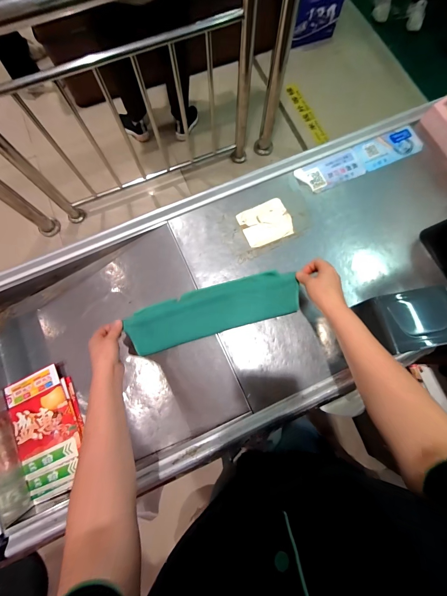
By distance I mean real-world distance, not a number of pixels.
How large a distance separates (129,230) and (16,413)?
1.623ft

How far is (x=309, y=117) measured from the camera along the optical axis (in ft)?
5.33

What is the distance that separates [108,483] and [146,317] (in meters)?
0.29

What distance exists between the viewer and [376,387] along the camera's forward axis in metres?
0.36

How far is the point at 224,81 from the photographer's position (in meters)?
1.41

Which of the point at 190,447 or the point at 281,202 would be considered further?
the point at 281,202

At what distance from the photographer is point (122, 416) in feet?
1.37

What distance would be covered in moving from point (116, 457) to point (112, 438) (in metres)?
0.03

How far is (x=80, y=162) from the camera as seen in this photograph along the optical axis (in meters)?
1.30

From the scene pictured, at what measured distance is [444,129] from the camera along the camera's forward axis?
2.057ft

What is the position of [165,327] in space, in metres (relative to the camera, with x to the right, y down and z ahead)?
(-0.127, 0.065, 0.559)

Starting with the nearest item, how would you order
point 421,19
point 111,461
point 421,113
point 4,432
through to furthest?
point 111,461 → point 4,432 → point 421,113 → point 421,19

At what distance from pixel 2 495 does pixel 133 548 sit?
41.5 centimetres

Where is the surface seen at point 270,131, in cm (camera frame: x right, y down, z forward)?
(26.5, -93.8, 144.4)

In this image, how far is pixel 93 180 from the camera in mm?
1385

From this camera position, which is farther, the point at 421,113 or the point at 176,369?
the point at 421,113

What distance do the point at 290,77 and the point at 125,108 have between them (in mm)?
1105

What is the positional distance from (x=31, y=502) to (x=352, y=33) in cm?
276.3

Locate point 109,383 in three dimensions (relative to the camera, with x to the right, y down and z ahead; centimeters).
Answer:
(-18.9, 14.1, 42.5)

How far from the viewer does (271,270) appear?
58.1 cm

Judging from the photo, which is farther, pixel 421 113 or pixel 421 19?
pixel 421 19

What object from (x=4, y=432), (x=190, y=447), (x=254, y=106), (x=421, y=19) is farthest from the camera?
(x=421, y=19)

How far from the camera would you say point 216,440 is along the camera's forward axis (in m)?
0.49
